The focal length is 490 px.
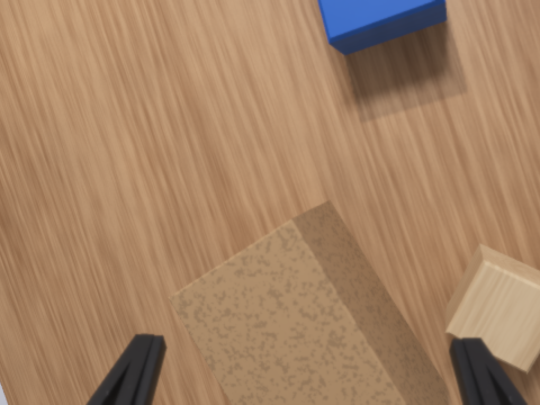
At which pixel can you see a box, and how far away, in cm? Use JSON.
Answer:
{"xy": [306, 323], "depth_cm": 16.5}

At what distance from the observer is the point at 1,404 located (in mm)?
302

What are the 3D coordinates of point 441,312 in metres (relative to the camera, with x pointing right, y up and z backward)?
(0.072, -0.046, -0.202)

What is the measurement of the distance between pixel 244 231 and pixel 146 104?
7.8 centimetres

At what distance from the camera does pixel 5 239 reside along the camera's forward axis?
0.930 feet

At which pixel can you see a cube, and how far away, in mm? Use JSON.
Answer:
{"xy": [505, 307], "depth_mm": 165}

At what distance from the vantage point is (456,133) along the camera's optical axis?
19.2 cm

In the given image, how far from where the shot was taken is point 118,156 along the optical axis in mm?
250

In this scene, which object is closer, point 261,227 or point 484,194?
point 484,194

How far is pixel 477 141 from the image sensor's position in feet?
0.620

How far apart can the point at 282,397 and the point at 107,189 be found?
5.58 inches

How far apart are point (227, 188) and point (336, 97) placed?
2.58 inches

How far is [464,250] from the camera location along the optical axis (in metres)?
0.196

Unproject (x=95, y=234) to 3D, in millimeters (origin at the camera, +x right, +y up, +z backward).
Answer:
(-91, -17, -261)

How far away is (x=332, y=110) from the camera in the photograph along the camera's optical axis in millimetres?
208

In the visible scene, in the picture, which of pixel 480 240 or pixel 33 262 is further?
pixel 33 262

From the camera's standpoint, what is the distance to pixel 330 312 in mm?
161
